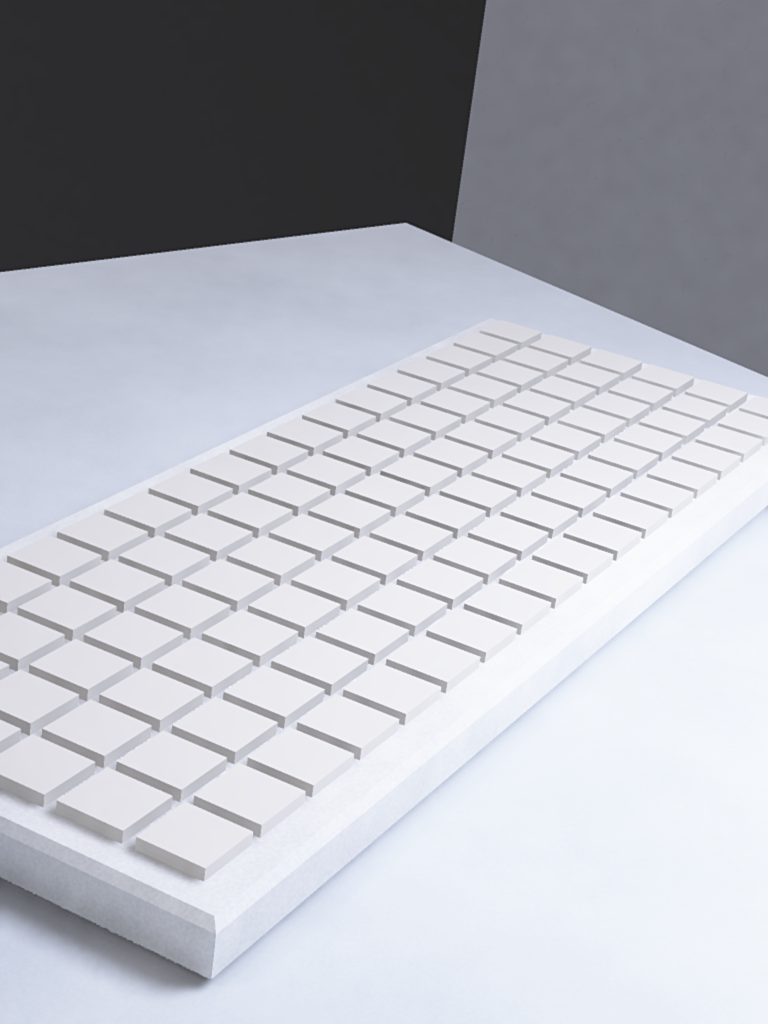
(1) I need to know which of the keyboard @ (338, 621) and the point at (689, 519) is farther from the camera.
Solution: the point at (689, 519)
(2) Taking depth into account, what's the distance between the keyboard @ (338, 621) and the point at (438, 777) (inches)?
Solution: about 2.0 inches
(3) does the point at (438, 777) sit further than 29 inches away from the lens
Yes or no?
Solution: no
(4) checking depth order, the point at (291, 489) or the point at (59, 631) nearer the camera?
Solution: the point at (59, 631)
(5) Calculate the distance from the point at (291, 489) to the point at (689, 519). (in inches)
Solution: about 4.5 inches
(6) Please determine how far apart the point at (59, 631) and the point at (282, 889) are. (in inches)
Solution: about 3.9 inches
(7) Work out how far the point at (690, 412) is from the camera's viewpoint. (in inches)
Solution: about 24.7 inches
(8) what depth is the point at (282, 889) at
(in inches)
Solution: about 14.9 inches
